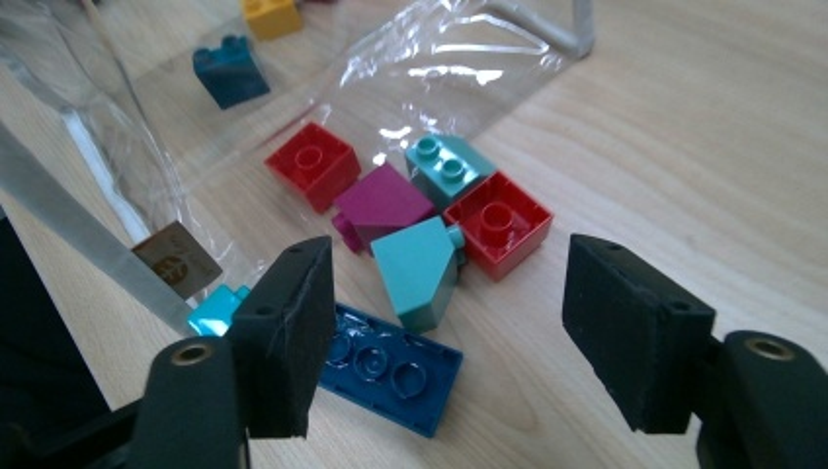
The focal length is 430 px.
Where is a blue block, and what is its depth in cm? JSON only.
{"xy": [389, 370], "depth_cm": 15.7}
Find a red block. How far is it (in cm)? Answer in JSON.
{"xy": [504, 219], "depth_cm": 17.4}
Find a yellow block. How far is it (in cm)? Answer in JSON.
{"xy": [266, 22], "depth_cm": 26.2}
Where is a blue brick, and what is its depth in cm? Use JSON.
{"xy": [450, 169], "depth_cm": 17.5}
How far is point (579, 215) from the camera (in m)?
0.19
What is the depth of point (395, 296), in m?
0.15
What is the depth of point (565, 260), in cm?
18.1
